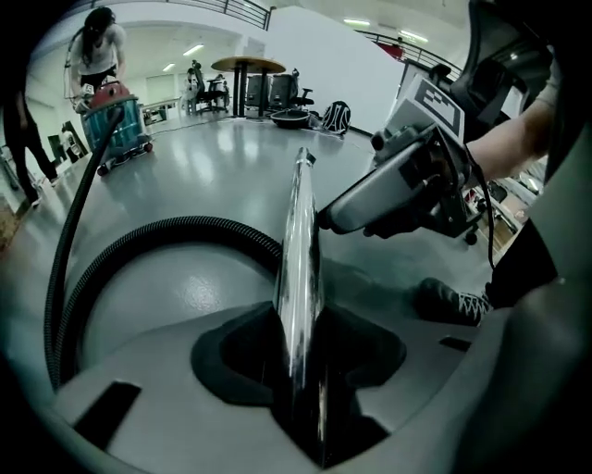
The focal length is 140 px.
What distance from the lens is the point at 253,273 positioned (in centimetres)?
19.3

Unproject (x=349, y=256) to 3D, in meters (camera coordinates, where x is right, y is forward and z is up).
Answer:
(0.097, 0.247, -0.042)

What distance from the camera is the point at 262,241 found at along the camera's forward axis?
17.9 centimetres

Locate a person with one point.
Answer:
[93, 52]

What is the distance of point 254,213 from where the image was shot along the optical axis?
0.932 feet

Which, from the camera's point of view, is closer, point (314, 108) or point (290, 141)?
point (290, 141)

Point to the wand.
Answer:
(299, 277)

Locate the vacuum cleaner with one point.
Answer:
(115, 125)

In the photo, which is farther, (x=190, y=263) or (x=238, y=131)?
(x=238, y=131)

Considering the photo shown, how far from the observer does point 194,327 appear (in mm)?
130

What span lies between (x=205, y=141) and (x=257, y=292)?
870 mm

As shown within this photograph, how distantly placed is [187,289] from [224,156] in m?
0.513

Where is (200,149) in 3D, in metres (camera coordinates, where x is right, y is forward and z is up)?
(-0.450, 0.519, 0.396)

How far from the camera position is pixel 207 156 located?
0.462 m

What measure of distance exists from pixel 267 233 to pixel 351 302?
18.2 cm

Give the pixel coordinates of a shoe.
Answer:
[452,301]

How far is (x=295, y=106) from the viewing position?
2865 mm

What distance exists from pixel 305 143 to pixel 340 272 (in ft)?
2.766

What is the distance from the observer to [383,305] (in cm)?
19.1

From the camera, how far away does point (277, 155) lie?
54.5cm

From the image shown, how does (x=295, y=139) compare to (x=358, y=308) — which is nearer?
(x=358, y=308)
